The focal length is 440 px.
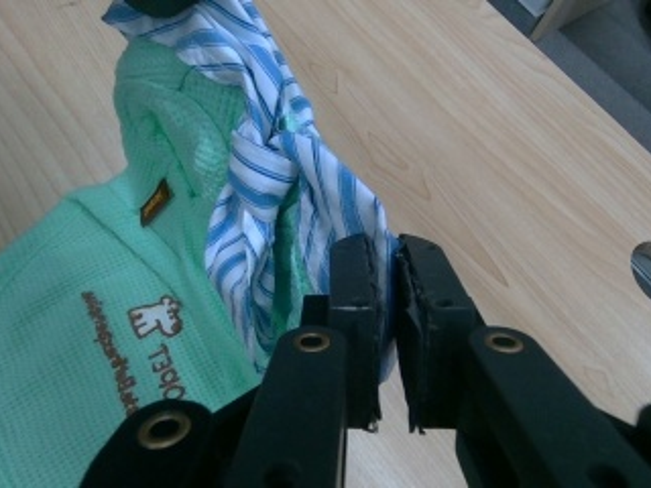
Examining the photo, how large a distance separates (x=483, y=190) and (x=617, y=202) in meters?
0.10

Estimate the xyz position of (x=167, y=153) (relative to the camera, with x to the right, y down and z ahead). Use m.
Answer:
(-0.057, -0.033, 0.164)

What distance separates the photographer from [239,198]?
0.345 ft

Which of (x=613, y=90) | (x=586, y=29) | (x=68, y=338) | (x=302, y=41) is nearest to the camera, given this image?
(x=68, y=338)

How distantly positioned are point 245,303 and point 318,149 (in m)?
0.04

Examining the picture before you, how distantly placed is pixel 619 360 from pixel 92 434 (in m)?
0.28

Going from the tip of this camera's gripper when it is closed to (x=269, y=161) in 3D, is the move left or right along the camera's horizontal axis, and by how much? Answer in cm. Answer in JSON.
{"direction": "left", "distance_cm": 2.6}

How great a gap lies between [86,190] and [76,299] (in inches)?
2.51

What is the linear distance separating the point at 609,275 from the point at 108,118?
32.6 centimetres

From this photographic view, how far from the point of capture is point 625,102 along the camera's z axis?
1198mm

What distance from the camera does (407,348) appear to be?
3.28 inches

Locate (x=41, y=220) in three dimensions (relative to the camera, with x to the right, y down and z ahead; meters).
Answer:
(-0.146, -0.012, 0.234)

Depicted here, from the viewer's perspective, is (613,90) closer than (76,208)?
No

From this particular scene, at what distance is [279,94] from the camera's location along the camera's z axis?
0.10 metres

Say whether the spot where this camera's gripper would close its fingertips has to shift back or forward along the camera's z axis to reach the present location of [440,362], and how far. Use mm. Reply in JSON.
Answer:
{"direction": "back", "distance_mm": 38}

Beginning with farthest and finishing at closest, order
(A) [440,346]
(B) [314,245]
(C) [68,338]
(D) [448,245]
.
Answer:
(D) [448,245]
(C) [68,338]
(B) [314,245]
(A) [440,346]

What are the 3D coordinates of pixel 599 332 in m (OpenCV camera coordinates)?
(0.165, 0.053, 0.258)

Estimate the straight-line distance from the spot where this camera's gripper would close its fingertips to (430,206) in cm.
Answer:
17.6

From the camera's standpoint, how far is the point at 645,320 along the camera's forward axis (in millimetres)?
266

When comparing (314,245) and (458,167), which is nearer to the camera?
(314,245)

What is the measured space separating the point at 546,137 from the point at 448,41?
0.11m

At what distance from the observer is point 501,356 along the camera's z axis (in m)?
0.07

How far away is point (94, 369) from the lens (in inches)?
8.09

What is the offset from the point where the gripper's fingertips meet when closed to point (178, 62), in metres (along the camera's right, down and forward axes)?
(-0.054, -0.056, 0.009)

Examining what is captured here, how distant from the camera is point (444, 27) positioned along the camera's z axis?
353 millimetres

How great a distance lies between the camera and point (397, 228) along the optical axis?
0.876 feet

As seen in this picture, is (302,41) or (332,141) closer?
(332,141)
